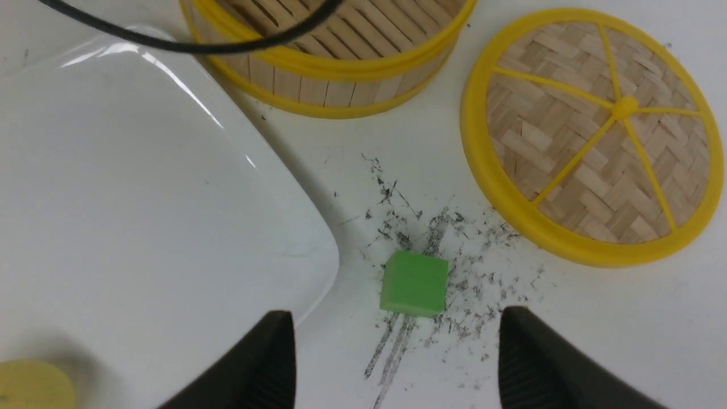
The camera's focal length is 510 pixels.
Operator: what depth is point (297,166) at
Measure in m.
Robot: The distance between the camera and point (297,166) comes out to 0.376 m.
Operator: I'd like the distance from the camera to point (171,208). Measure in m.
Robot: Point (171,208) appears at a camera distance of 0.346 m.
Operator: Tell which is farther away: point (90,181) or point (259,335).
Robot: As for point (90,181) and point (259,335), the farther away is point (90,181).
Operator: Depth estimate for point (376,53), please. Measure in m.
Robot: The z-distance from the camera to point (376,53) is 0.360 m.
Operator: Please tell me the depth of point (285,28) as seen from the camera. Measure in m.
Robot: Point (285,28) sits 0.364 m from the camera.
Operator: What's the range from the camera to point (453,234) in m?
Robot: The estimated depth of point (453,234) from the camera is 0.381 m.
